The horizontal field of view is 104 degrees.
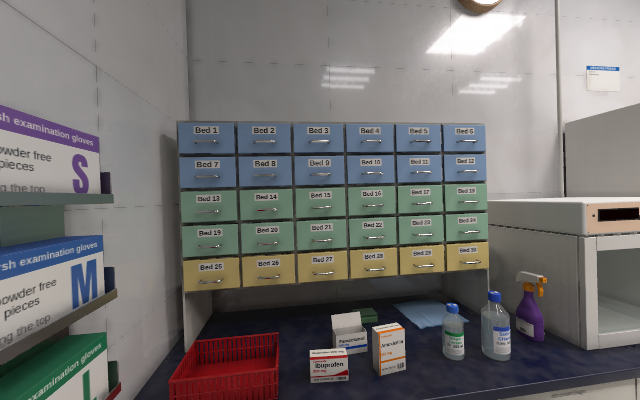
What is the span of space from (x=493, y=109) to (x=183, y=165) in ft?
4.949

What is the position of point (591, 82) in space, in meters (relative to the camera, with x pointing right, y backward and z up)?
(1.526, -1.420, 0.660)

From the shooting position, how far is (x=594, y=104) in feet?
4.683

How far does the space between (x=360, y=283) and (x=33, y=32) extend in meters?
1.275

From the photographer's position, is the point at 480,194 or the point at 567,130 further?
the point at 567,130

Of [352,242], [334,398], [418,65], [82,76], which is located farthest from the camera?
[418,65]

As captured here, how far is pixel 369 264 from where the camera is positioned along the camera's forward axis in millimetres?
927

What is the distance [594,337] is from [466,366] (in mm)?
438

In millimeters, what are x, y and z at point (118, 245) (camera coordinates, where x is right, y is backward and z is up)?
(-500, -627, -113)

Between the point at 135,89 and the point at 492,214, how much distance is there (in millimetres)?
1415

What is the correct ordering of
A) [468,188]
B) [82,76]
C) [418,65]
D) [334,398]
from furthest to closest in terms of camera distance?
[418,65]
[468,188]
[334,398]
[82,76]

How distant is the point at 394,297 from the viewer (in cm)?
125.9

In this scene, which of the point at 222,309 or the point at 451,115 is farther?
the point at 451,115

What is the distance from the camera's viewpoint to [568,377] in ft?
2.246

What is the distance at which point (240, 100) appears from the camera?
1.166 meters

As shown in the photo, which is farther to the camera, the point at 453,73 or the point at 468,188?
the point at 453,73

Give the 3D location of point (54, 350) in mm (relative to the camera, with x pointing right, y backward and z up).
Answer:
(-433, -413, -246)

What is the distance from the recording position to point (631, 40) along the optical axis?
1.460 metres

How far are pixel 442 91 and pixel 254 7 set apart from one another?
100.2 centimetres

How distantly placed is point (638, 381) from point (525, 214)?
1.804 ft

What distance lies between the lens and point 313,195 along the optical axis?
35.32 inches

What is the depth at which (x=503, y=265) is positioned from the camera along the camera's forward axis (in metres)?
1.083

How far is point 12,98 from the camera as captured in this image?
39.2 cm
